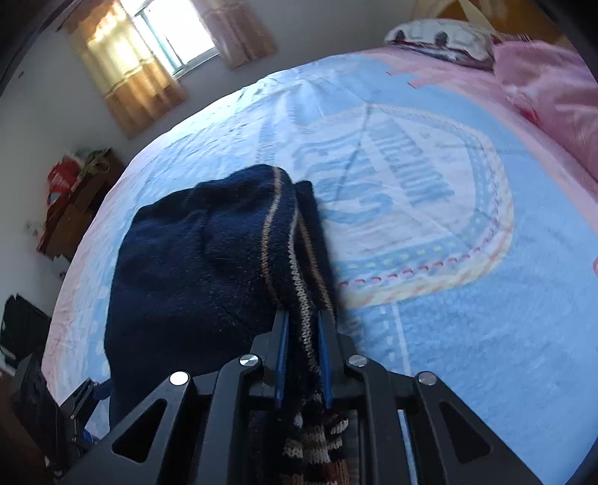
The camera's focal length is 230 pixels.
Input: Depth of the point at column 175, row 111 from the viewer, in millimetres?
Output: ~1506 mm
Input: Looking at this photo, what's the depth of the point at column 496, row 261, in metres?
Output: ~0.128 m
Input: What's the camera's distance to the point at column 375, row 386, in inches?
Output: ~2.4 in
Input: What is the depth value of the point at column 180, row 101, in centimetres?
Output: ~141.7 cm
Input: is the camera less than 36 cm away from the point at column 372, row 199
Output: yes
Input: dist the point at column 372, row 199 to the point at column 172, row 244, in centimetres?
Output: ~18.3 cm
